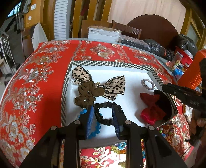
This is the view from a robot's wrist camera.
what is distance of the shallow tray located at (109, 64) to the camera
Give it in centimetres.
It's about 25.7 cm away.

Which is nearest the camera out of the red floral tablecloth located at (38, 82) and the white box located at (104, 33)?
The red floral tablecloth is nearer the lens.

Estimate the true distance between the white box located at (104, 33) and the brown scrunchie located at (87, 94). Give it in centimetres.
I'd say 57.8 cm.

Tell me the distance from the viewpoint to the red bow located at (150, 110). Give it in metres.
Close to 0.179 m.

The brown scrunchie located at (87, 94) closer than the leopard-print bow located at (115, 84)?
Yes

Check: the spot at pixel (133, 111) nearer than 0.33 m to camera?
Yes

